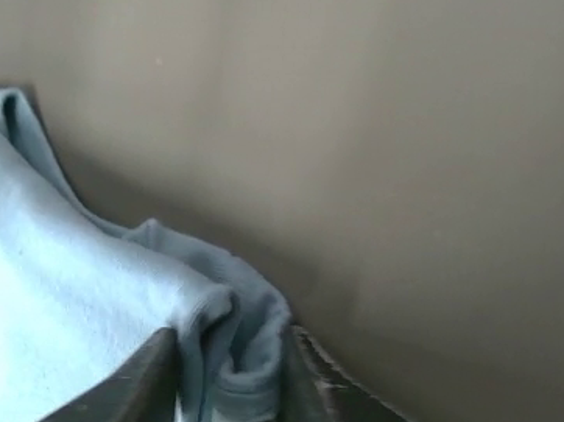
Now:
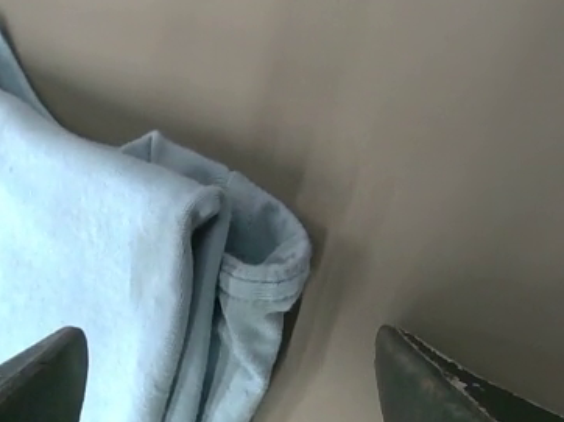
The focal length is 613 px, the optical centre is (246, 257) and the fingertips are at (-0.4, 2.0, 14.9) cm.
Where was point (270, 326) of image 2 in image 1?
out of view
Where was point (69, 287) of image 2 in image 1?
[76, 378]
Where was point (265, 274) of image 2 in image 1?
[245, 384]
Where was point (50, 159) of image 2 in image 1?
[58, 245]
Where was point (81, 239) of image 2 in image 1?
[93, 329]
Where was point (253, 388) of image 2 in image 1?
out of view
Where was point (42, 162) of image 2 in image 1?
[51, 248]
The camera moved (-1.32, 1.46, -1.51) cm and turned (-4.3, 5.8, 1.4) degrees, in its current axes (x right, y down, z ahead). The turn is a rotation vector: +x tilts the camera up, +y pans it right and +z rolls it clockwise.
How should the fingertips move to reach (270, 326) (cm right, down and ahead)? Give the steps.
Same point in image 1: out of view, so can't triangulate
Depth ≈ 16.3 cm
Right of the camera = (x − centre x) × depth / focal length = (270 − 246) × 16.3 / 613 = 0.6 cm
Down from the camera = (y − centre y) × depth / focal length = (326 − 257) × 16.3 / 613 = 1.8 cm
From the fingertips = (right, down, depth) − fingertips = (0.6, 1.8, 16.3) − (-0.4, 2.0, 14.9) = (1.0, -0.2, 1.4) cm
If I closed now, would that point be between the fingertips? maybe
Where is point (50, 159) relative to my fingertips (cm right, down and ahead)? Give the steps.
Same point in image 1: (58, 245)
Lens distortion: small
With the camera's turn undone = (58, 245) rotated by (4.3, -5.8, -1.4) degrees = (-14, 203)
Shift in x = -14 − 50 = -64 px
Pixels from centre = -14 − 246 = -260 px
Depth = (focal length × move right − pixels from centre × move ahead) / shift = (613 × (-1.32) − (-260) × (-1.51)) / (-64) = (-809.16 − 392.6) / (-64) = -1201.76 / (-64) = 18.8 cm
Right of the camera = (x − centre x) × depth / focal length = (50 − 246) × 18.8 / 613 = -6.0 cm
Down from the camera = (y − centre y) × depth / focal length = (159 − 257) × 18.8 / 613 = -3.0 cm
From the fingertips = (right, down, depth) − fingertips = (-6.0, -3.0, 18.8) − (-0.4, 2.0, 14.9) = (-5.6, -5.0, 3.9) cm
If I closed now, would that point be between the fingertips? no
